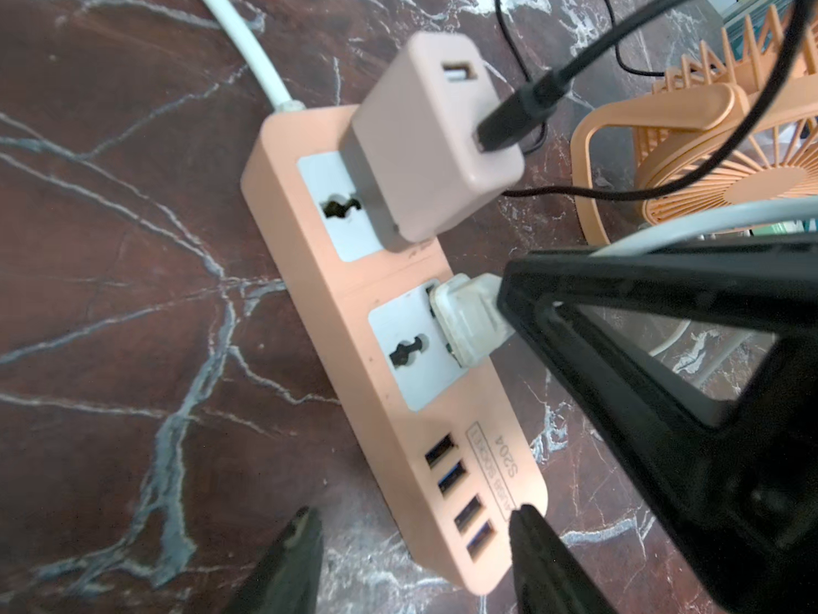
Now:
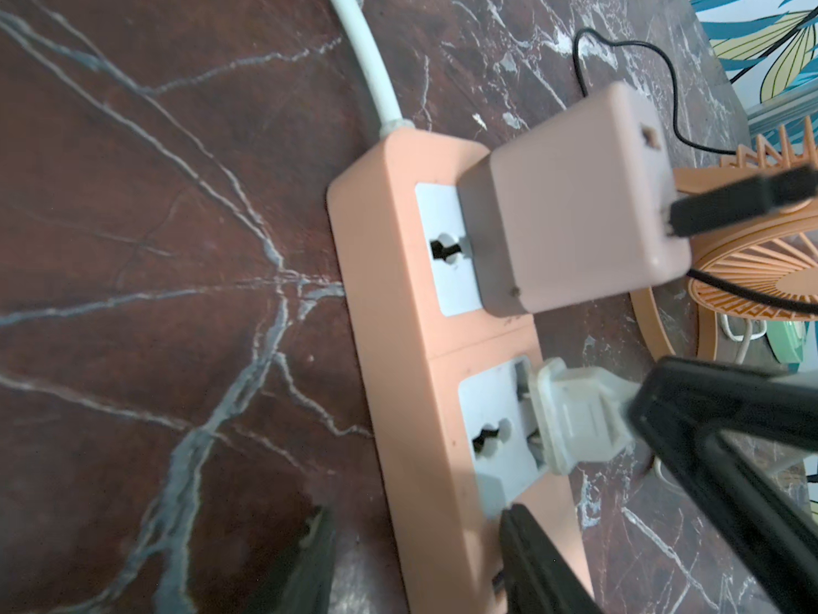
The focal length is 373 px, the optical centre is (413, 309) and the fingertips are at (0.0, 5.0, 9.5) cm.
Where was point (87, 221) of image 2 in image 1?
[56, 271]
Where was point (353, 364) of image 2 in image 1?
[303, 344]
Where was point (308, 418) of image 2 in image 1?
[266, 393]
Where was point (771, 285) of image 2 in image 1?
[719, 196]
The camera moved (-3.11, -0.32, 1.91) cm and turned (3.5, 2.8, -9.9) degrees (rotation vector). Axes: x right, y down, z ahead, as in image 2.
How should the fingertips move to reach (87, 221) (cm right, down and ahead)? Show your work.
Same point in image 1: (56, 271)
Lens distortion: small
Without the rotation = (56, 271) rotated by (-3.5, -2.8, 9.9) degrees = (34, 228)
Shift in x = 34 - 87 = -53 px
Pixels from centre = 34 - 413 = -379 px
Depth = (focal length × move right - pixels from centre × move ahead) / shift = (373 × (-3.11) - (-379) × 1.91) / (-53) = (-1160.03 - (-723.89)) / (-53) = -436.14 / (-53) = 8.2 cm
Right of the camera = (x - centre x) × depth / focal length = (87 - 413) × 8.2 / 373 = -7.2 cm
Down from the camera = (y - centre y) × depth / focal length = (221 - 309) × 8.2 / 373 = -1.9 cm
Offset = (right, down, depth) - fingertips = (-7.2, -1.9, 8.2) - (0.0, 5.0, 9.5) = (-7.2, -6.9, -1.3) cm
Would closing now pinch that exact spot? no
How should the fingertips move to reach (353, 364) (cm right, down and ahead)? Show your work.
Same point in image 1: (303, 344)
Lens distortion: small
Without the rotation = (303, 344) rotated by (-3.5, -2.8, 9.9) degrees = (276, 346)
Shift in x = 276 - 353 = -77 px
Pixels from centre = 276 - 413 = -137 px
Depth = (focal length × move right - pixels from centre × move ahead) / shift = (373 × (-3.11) - (-137) × 1.91) / (-77) = (-1160.03 - (-261.67)) / (-77) = -898.36 / (-77) = 11.7 cm
Right of the camera = (x - centre x) × depth / focal length = (353 - 413) × 11.7 / 373 = -1.9 cm
Down from the camera = (y - centre y) × depth / focal length = (364 - 309) × 11.7 / 373 = 1.7 cm
Offset = (right, down, depth) - fingertips = (-1.9, 1.7, 11.7) - (0.0, 5.0, 9.5) = (-1.9, -3.3, 2.2) cm
Would closing now pinch that exact spot? no
